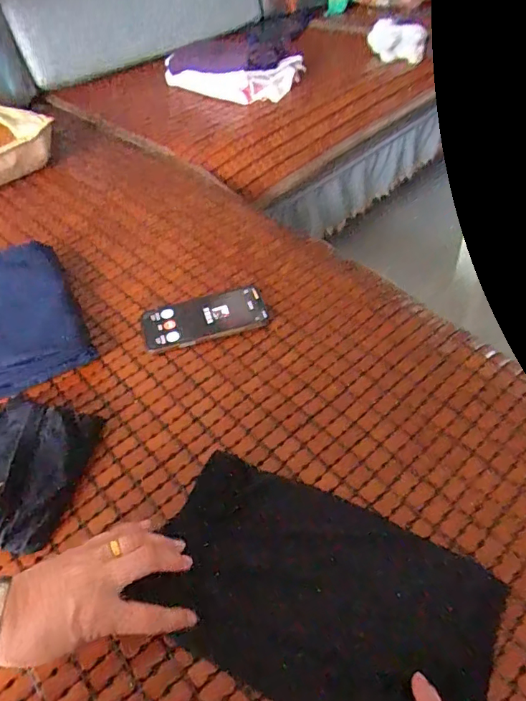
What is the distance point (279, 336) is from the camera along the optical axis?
62.1 cm

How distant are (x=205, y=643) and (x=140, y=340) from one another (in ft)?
1.17

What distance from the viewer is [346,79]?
119.8 centimetres

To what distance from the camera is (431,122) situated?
4.568 ft

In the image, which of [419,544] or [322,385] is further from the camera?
[322,385]

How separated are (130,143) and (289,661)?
99.9cm

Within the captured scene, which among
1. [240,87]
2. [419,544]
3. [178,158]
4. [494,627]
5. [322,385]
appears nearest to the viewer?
[494,627]

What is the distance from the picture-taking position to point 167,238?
2.558ft

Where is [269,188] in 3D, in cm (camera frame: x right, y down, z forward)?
(1.5, -34.6, 104.3)

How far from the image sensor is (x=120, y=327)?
2.124 ft

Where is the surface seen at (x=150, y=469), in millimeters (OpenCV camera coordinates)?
(-117, 123, 506)

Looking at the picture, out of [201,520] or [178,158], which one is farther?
[178,158]

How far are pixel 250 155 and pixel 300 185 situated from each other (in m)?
0.15

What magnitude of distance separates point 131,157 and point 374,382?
2.446 feet

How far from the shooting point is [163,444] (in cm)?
52.6

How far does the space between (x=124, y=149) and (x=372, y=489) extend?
88.6cm

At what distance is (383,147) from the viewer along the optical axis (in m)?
1.28

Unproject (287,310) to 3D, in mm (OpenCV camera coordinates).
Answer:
(32, -54, 654)

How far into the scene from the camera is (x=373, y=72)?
123.3 centimetres

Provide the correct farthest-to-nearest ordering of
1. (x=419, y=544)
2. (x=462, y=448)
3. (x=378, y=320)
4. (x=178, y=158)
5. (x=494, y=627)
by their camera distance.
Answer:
1. (x=178, y=158)
2. (x=378, y=320)
3. (x=462, y=448)
4. (x=419, y=544)
5. (x=494, y=627)

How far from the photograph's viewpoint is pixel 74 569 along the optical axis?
37.0 cm

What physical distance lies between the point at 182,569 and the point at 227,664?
79mm
